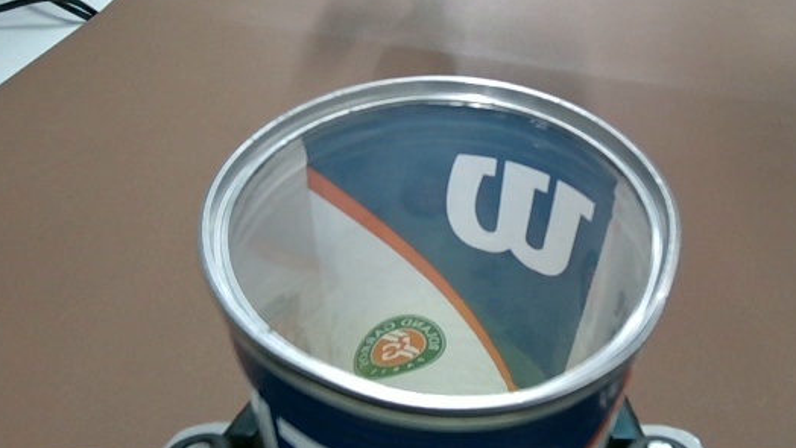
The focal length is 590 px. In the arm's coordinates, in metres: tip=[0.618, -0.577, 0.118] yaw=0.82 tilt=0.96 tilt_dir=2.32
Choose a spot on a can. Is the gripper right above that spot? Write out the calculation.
Can: pixel (441, 255)
Spot straight below the gripper: (444, 405)
Error right in the picture ~ -0.004 m
Error up in the picture ~ 0.021 m
Picture right, in the arm's axes = (cos(yaw), sin(yaw)) = (cos(0.82), sin(0.82)) = (0.682, 0.731)
Picture up, in the arm's axes = (-sin(yaw), cos(yaw)) = (-0.731, 0.682)
Move = error right * picture right + error up * picture up = -0.004 * (0.682, 0.731) + 0.021 * (-0.731, 0.682) = (-0.018, 0.011) m
New position = tip + move = (0.618, -0.577) + (-0.018, 0.011) = (0.600, -0.566) m
Distance to move = sqrt((-0.018)**2 + 0.011**2) = 0.021 m
Lined up (within 0.02 m)? 0.021 >= 0.02, so no
